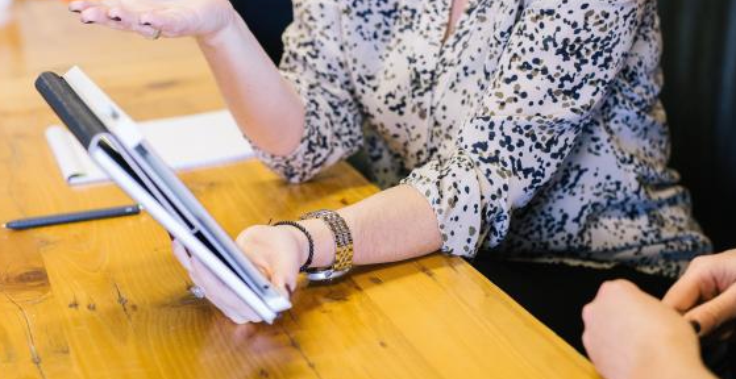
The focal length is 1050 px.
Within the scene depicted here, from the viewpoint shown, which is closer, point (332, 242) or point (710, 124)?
point (332, 242)

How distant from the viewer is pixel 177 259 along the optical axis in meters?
1.18

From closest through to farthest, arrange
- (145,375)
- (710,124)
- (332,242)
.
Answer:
(145,375) → (332,242) → (710,124)

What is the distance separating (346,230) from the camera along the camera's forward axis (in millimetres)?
1152

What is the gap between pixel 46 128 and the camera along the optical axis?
5.29 ft

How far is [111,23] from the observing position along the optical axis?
1.14m

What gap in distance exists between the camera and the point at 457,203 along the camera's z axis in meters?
1.22

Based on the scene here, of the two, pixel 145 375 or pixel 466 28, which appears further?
pixel 466 28

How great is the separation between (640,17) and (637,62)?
9 cm

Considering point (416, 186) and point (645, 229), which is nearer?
point (416, 186)

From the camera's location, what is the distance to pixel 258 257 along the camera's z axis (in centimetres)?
110

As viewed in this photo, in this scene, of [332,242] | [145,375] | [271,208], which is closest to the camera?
[145,375]

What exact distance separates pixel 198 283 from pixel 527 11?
1.82ft

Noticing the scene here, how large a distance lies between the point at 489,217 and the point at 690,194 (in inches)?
22.0

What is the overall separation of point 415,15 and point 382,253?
503 millimetres

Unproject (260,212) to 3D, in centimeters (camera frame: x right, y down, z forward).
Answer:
(-14, 3, 133)

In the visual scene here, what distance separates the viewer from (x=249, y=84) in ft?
4.59

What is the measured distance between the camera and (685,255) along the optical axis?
1.52 metres

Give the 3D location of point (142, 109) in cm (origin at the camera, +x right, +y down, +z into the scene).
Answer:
(-36, -13, 170)

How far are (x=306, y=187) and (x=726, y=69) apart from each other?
67cm

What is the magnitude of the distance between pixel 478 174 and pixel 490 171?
0.05 feet

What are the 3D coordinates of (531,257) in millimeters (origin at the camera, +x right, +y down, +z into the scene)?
(237, 99, 1514)

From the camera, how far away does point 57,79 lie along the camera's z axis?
3.22 ft
